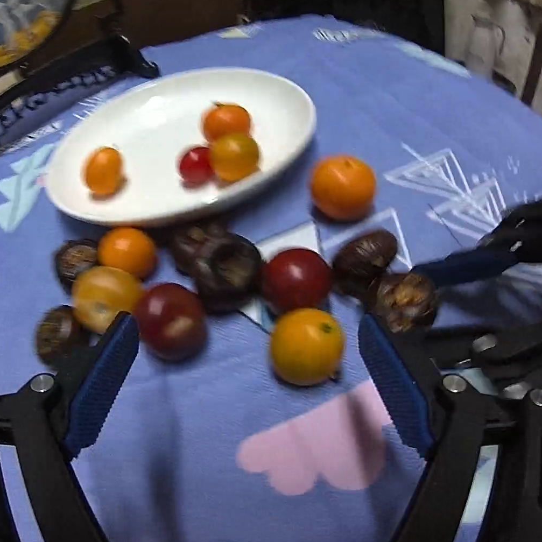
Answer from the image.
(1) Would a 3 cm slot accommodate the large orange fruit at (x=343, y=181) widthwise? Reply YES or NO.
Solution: NO
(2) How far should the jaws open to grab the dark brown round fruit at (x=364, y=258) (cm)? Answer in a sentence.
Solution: It's about 2.6 cm across.
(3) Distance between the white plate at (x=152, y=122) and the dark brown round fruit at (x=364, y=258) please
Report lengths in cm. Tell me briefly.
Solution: 28.3 cm
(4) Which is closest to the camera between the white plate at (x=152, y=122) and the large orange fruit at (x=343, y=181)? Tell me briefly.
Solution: The large orange fruit.
